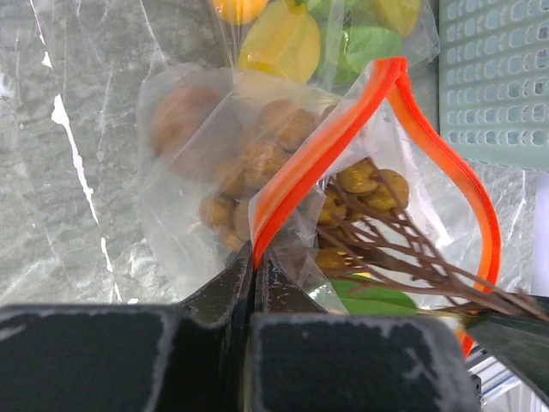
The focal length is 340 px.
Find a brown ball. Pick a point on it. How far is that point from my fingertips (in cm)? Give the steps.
Where the fingertips would meet: pixel (276, 250), depth ≈ 14.9 cm
Brown ball: pixel (355, 179), depth ≈ 14.5 cm
Ahead = object depth - fingertip depth = 14.5 - 14.9 = -0.4 cm
Right of the fingertips ≈ 3.4 cm
Down from the fingertips ≈ -3.1 cm
Total distance = sqrt(ahead^2 + right^2 + down^2) = sqrt((-0.4)^2 + 3.4^2 + (-3.1)^2) = 4.6 cm
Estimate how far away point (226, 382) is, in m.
0.063
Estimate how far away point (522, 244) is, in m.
0.532
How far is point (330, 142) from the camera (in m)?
0.113
